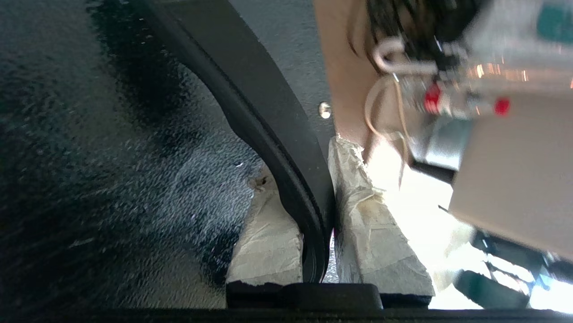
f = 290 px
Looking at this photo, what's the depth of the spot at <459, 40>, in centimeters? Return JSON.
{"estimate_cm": 49.4}
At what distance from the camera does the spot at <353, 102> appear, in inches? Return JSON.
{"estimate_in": 24.1}
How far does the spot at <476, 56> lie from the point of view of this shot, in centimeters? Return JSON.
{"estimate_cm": 48.4}
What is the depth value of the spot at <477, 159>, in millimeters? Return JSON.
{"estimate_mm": 678}
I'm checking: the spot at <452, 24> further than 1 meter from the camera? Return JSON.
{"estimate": false}
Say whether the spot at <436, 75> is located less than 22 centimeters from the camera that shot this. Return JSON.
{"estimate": false}
